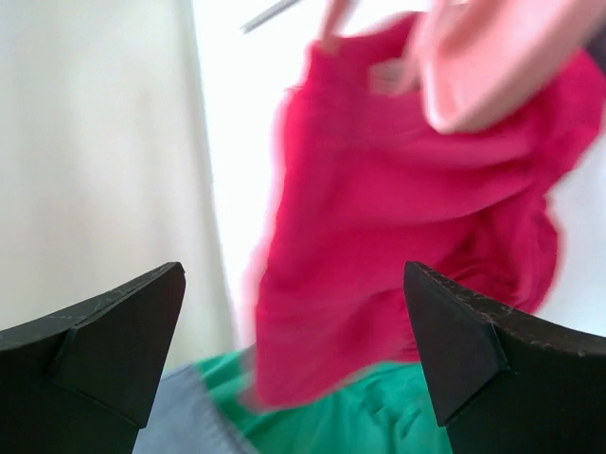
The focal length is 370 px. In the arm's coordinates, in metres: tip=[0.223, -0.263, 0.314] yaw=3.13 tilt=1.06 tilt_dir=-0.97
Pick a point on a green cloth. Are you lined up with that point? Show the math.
Green cloth: pixel (380, 415)
Spot straight below the gripper: (510, 228)
Gap right in the picture ≈ -0.142 m
Gap up in the picture ≈ -0.245 m
Picture right, in the arm's axes = (cos(yaw), sin(yaw)) = (cos(3.13), sin(3.13)) = (-1.000, 0.012)
Picture up, in the arm's axes = (-sin(yaw), cos(yaw)) = (-0.012, -1.000)
Move = gap right · picture right + gap up · picture up = -0.142 · (-1.000, 0.012) + (-0.245) · (-0.012, -1.000) = (0.145, 0.243) m
Goal = tip + move = (0.223, -0.263) + (0.145, 0.243) = (0.368, -0.020) m
Distance to move = √(0.145² + 0.243²) = 0.283 m
Lined up (within 0.02 m)? 0.283 ≥ 0.02, so no
